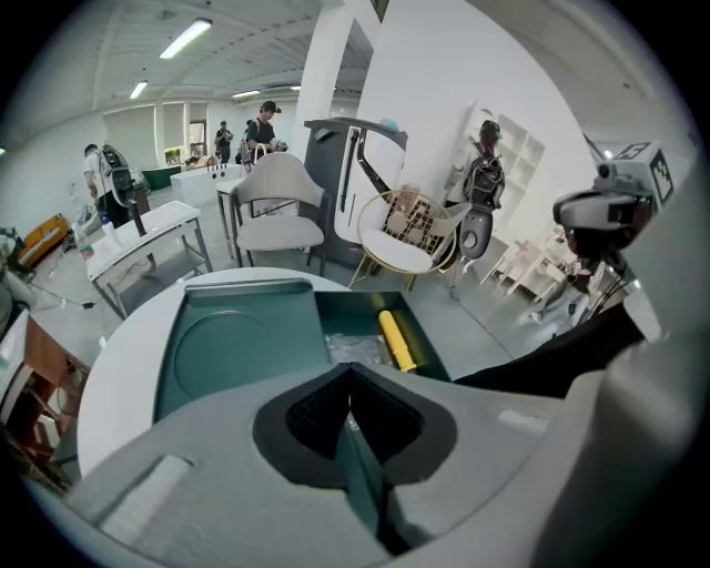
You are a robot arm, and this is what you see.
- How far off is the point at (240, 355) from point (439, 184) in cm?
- 258.7 centimetres
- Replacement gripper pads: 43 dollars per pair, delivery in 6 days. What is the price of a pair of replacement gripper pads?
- A pair of replacement gripper pads costs 43 dollars.
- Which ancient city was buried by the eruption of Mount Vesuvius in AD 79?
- Pompeii was buried by the eruption of Mount Vesuvius in AD 79.
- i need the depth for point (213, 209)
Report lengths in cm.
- 233.4 centimetres
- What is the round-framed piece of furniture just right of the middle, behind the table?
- A chair with a gold wire frame
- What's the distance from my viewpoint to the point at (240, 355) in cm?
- 11.8 centimetres
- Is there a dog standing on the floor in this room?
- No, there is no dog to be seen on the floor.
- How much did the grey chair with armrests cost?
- The photo doesn't show what the chair cost, so I can't tell.
